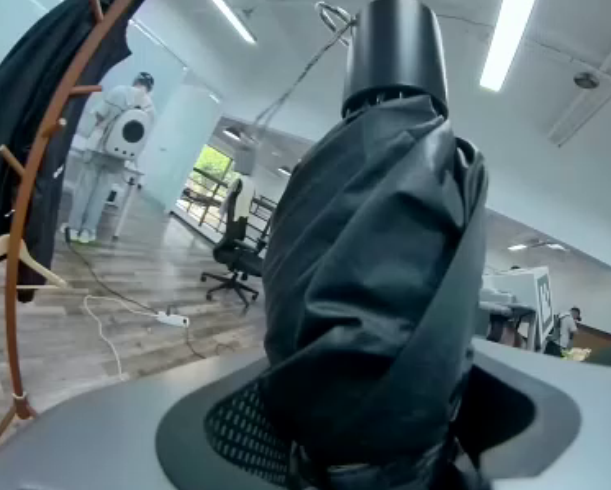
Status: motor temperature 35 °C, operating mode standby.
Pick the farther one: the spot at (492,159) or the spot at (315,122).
The spot at (315,122).
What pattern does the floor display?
Wood-grain planks
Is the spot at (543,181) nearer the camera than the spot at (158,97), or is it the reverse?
The spot at (543,181).
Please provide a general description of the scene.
A large black object wrapped in folded fabric stands prominently in the foreground of a bright indoor workspace. Behind it are an office chair, a wooden coat stand holding dark clothing, and cables lying on the floor. People are visible in the background beneath long ceiling lights.
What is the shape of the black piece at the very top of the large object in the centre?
Cylindrical
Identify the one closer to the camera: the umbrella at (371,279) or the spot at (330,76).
The umbrella at (371,279).
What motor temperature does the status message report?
The reported motor temperature is 35 °C.
